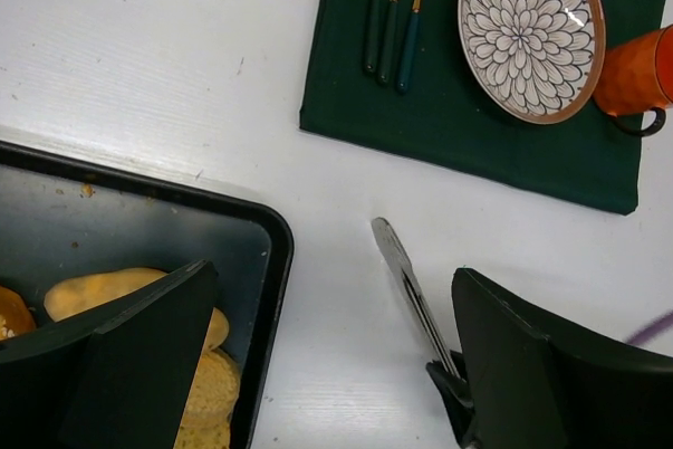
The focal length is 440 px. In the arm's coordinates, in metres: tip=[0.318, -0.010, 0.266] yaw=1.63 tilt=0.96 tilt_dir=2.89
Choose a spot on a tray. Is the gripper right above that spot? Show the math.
Tray: pixel (70, 219)
Where the gripper would land: (227, 245)
Offset right in the picture: about -0.118 m
Offset up in the picture: about 0.021 m
Picture right, in the arm's axes = (cos(yaw), sin(yaw)) = (cos(1.63), sin(1.63)) = (-0.059, 0.998)
Picture up, in the arm's axes = (-sin(yaw), cos(yaw)) = (-0.998, -0.059)
Move = offset right * picture right + offset up * picture up = -0.118 * (-0.059, 0.998) + 0.021 * (-0.998, -0.059) = (-0.014, -0.119) m
Target = tip + move = (0.318, -0.010) + (-0.014, -0.119) = (0.304, -0.129) m
Length of the move = sqrt((-0.014)^2 + (-0.119)^2) = 0.120 m
Lined up (within 0.02 m)? 0.120 >= 0.02, so no
